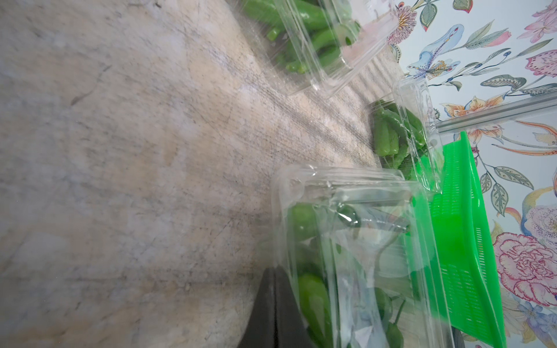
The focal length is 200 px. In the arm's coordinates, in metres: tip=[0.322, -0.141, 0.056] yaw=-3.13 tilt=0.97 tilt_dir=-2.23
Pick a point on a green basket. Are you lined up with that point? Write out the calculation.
Green basket: pixel (459, 218)
Where the gripper would land, going straight down: (228, 264)
Gap right in the image ~ 0.307 m
Gap up in the image ~ 0.026 m
Image right, in the arm's axes = (cos(yaw), sin(yaw)) = (cos(-3.13), sin(-3.13)) = (-1.000, -0.012)
Image up, in the arm's axes = (-sin(yaw), cos(yaw)) = (0.012, -1.000)
Move = gap right * image right + gap up * image up = 0.307 * (-1.000, -0.012) + 0.026 * (0.012, -1.000) = (-0.307, -0.030) m
Target = tip + move = (0.322, -0.141) + (-0.307, -0.030) = (0.015, -0.171) m
Length of the move = sqrt((-0.307)**2 + (-0.030)**2) = 0.308 m
Lined up (within 0.02 m)? 0.308 >= 0.02, so no
